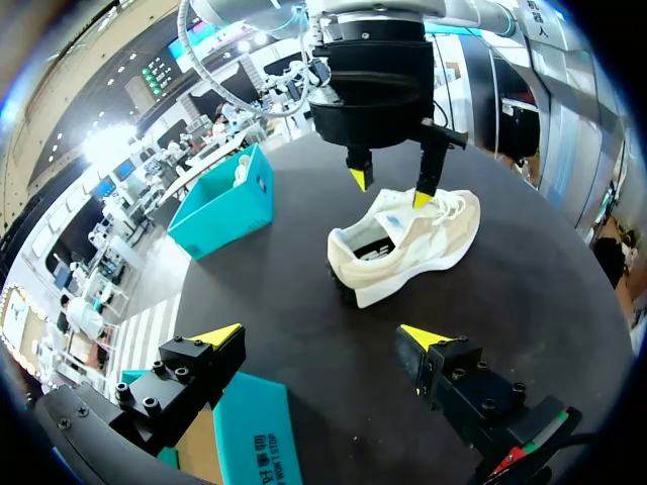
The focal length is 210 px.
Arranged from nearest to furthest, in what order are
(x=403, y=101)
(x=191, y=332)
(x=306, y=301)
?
(x=403, y=101) → (x=306, y=301) → (x=191, y=332)

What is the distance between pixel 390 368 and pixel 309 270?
0.762ft

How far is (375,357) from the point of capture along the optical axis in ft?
0.854

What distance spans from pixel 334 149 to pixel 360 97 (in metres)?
0.698

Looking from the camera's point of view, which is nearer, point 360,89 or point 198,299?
point 360,89

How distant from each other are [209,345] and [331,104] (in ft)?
0.434

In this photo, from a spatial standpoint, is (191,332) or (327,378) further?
(191,332)

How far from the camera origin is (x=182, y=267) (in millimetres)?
2224

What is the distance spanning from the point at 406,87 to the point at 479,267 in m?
0.300

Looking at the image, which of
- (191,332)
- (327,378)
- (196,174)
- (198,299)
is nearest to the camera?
(327,378)

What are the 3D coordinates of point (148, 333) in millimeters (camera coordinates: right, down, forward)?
(-1983, 990, 1697)

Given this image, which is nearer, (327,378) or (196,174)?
(327,378)

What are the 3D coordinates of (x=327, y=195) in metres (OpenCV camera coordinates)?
(0.015, -0.136, 0.550)

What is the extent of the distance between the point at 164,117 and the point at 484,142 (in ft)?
24.741

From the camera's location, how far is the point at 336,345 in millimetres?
294

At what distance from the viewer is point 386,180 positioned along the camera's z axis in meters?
0.501

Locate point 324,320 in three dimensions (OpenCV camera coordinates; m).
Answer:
(0.004, 0.117, 0.328)

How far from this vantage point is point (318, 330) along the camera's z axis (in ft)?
1.046

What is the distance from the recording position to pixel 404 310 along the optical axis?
288mm

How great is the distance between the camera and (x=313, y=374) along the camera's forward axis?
27.3 cm

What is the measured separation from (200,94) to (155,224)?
3986mm

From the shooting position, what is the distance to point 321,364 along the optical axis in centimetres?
28.0

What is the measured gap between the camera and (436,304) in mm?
273
